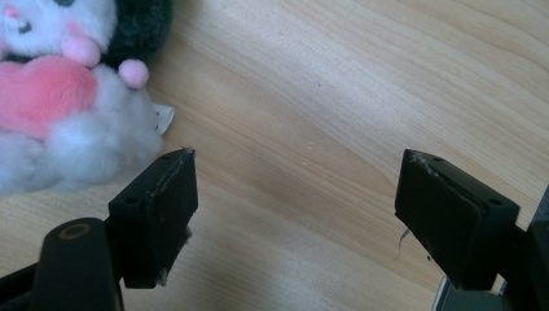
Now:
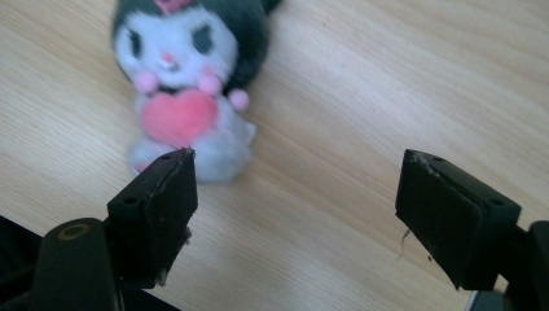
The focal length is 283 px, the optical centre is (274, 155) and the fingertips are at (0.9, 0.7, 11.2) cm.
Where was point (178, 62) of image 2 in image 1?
[28, 18]
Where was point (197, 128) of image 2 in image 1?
[57, 109]
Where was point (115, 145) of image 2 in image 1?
out of view
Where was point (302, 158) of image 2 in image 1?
[236, 146]
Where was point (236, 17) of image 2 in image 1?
out of view
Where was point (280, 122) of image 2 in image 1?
[206, 103]
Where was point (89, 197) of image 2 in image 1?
out of view
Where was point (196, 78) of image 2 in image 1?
[58, 40]
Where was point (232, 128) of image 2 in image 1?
[120, 110]
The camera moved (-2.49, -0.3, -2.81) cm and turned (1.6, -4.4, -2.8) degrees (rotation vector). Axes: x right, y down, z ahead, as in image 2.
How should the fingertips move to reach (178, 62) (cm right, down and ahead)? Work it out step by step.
Match in image 1: (28, 18)
Lens distortion: small
With the camera's turn undone = (28, 18) rotated by (-1.6, 4.4, 2.8) degrees = (73, 25)
Disparity in x = 73 - 178 = -105 px
Pixels from centre = 73 - 274 = -201 px
Depth = (focal length * move right - pixels from centre * move ahead) / disparity = (283 * (-2.49) - (-201) * (-2.81)) / (-105) = (-704.67 - 564.81) / (-105) = -1269.48 / (-105) = 12.1 cm
Right of the camera = (x - centre x) * depth / focal length = (178 - 274) * 12.1 / 283 = -4.1 cm
Down from the camera = (y - centre y) * depth / focal length = (62 - 155) * 12.1 / 283 = -4.0 cm
Offset = (right, down, depth) - fingertips = (-4.1, -4.0, 12.1) - (0.9, 0.7, 11.2) = (-5.0, -4.7, 0.9) cm
Between the fingers? no
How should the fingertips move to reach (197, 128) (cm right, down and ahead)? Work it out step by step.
Match in image 1: (57, 109)
Lens distortion: small
With the camera's turn undone = (57, 109) rotated by (-1.6, 4.4, 2.8) degrees = (93, 110)
Disparity in x = 93 - 197 = -104 px
Pixels from centre = 93 - 274 = -181 px
Depth = (focal length * move right - pixels from centre * move ahead) / disparity = (283 * (-2.49) - (-181) * (-2.81)) / (-104) = (-704.67 - 508.61) / (-104) = -1213.28 / (-104) = 11.7 cm
Right of the camera = (x - centre x) * depth / focal length = (197 - 274) * 11.7 / 283 = -3.2 cm
Down from the camera = (y - centre y) * depth / focal length = (128 - 155) * 11.7 / 283 = -1.1 cm
Offset = (right, down, depth) - fingertips = (-3.2, -1.1, 11.7) - (0.9, 0.7, 11.2) = (-4.1, -1.8, 0.5) cm
Between the fingers? maybe
